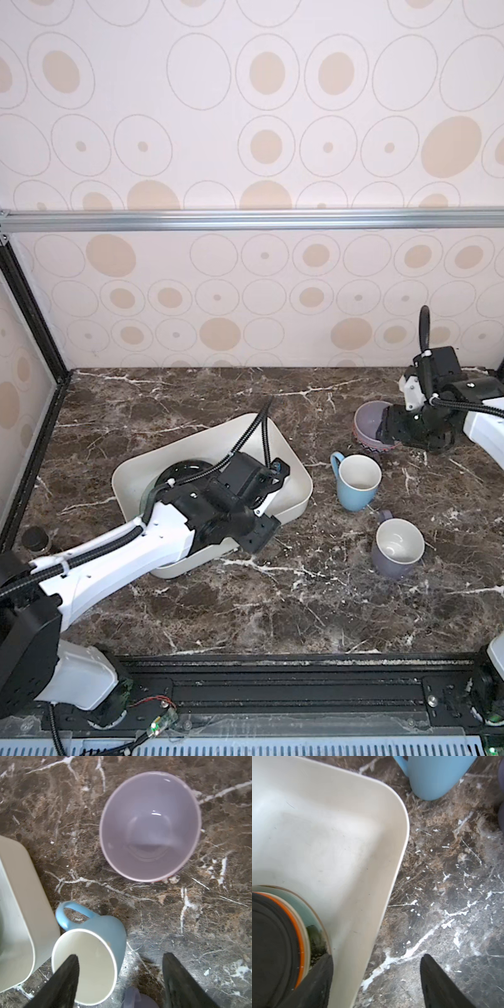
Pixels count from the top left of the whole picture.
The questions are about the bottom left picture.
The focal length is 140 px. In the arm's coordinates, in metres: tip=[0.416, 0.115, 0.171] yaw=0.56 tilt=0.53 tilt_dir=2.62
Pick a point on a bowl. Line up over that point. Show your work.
Bowl: at (149, 825)
Where the gripper would land: (143, 911)
Error right in the picture ≈ 0.014 m
Error up in the picture ≈ 0.126 m
Picture right, in the arm's axes = (cos(yaw), sin(yaw)) = (cos(0.56), sin(0.56)) = (0.847, 0.531)
Picture up, in the arm's axes = (-sin(yaw), cos(yaw)) = (-0.531, 0.847)
Move = error right × picture right + error up × picture up = 0.014 × (0.847, 0.531) + 0.126 × (-0.531, 0.847) = (-0.055, 0.114) m
New position = tip + move = (0.416, 0.115) + (-0.055, 0.114) = (0.361, 0.229) m
Length of the move = √((-0.055)² + 0.114²) = 0.127 m
Lined up already (within 0.02 m)? 0.127 ≥ 0.02, so no
